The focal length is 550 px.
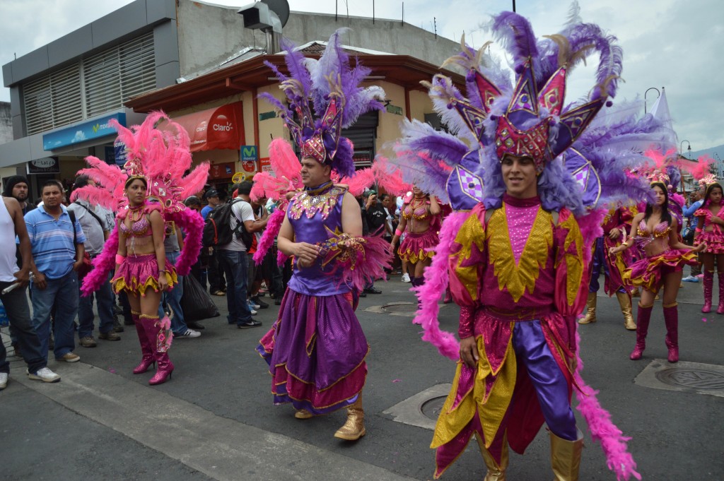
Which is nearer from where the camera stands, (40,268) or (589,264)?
(589,264)

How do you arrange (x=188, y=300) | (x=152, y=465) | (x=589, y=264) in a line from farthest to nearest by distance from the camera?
(x=188, y=300) > (x=152, y=465) > (x=589, y=264)

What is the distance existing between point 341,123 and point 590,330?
4.37m

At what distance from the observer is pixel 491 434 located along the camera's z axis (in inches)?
112

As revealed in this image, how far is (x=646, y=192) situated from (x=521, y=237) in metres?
0.87

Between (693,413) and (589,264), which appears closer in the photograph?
(589,264)

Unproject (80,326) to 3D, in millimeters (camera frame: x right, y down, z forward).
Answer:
(-3617, 1107, 7102)

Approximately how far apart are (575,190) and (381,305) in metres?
6.34

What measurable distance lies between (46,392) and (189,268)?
202cm

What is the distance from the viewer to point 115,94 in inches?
765

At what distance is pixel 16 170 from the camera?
79.4 feet

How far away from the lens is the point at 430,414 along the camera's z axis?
4.28 m

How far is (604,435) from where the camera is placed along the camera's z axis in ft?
9.36

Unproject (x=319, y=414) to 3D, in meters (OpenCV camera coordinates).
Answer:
(-0.31, 1.30, 4.14)

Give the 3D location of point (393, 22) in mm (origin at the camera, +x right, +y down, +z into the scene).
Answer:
(1263, -8740, 22203)

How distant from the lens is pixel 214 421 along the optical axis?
173 inches

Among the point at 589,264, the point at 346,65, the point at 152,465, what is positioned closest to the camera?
the point at 589,264

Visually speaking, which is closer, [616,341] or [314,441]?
[314,441]

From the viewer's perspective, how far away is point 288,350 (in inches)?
166

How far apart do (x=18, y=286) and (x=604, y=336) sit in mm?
6297

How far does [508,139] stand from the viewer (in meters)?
2.77

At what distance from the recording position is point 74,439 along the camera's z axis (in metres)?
4.13

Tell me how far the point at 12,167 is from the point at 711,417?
2766 centimetres
